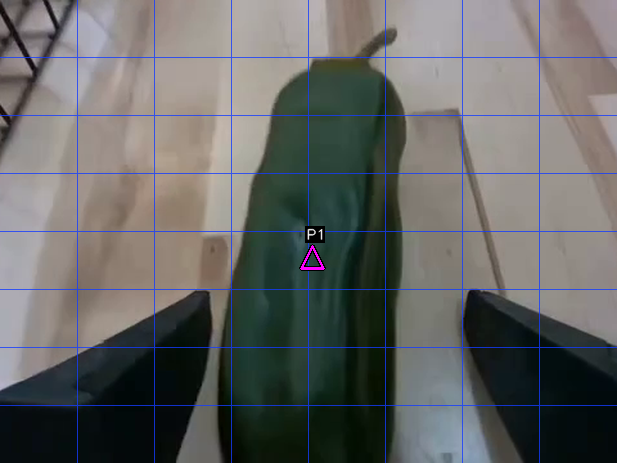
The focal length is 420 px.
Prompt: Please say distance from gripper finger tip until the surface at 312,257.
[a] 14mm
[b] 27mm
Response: b

